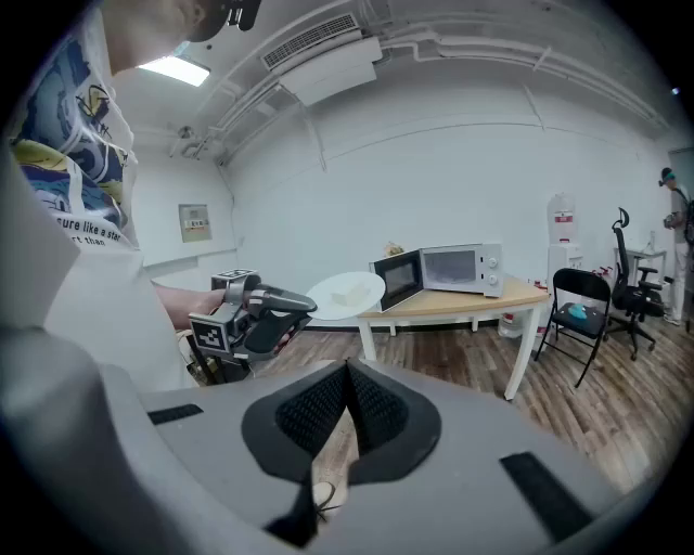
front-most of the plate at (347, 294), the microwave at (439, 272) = the plate
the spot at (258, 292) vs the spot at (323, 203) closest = the spot at (258, 292)
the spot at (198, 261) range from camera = 1.89 metres
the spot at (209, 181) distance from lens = 1.97 metres
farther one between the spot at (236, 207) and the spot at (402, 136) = the spot at (236, 207)
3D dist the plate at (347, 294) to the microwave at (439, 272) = 0.74 metres
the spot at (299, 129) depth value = 1.68 metres
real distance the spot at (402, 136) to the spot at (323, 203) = 1.13 metres
